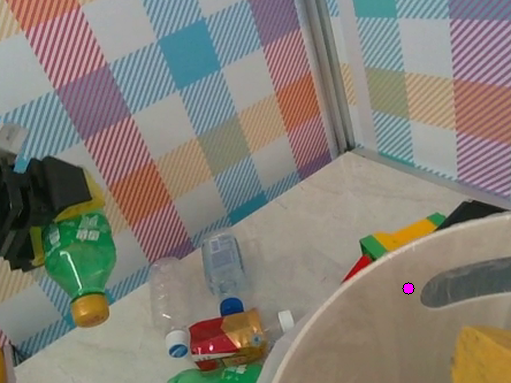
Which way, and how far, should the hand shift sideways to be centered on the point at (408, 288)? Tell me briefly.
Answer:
Something like 0.102 meters right.
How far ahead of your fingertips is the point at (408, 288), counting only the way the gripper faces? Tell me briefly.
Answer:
Looks like 0.128 meters.
